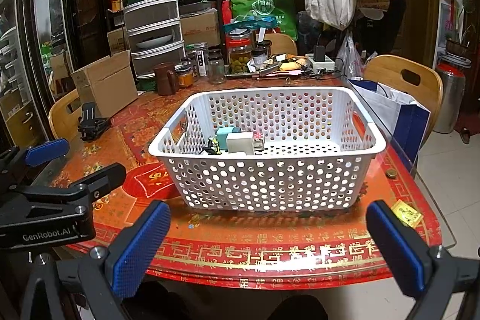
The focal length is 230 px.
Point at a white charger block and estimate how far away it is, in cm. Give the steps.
Pixel: (242, 141)
Edge pixels: (226, 144), (253, 143)
Apparent span = sqrt((253 - 226)**2 + (144 - 143)**2) = 27 px
Real span ~ 5.3 cm
Depth = focal length * real span / apparent span = 230 * 5.3 / 27 = 45.1 cm
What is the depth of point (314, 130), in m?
0.477
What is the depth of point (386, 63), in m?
0.834
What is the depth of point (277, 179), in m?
0.284
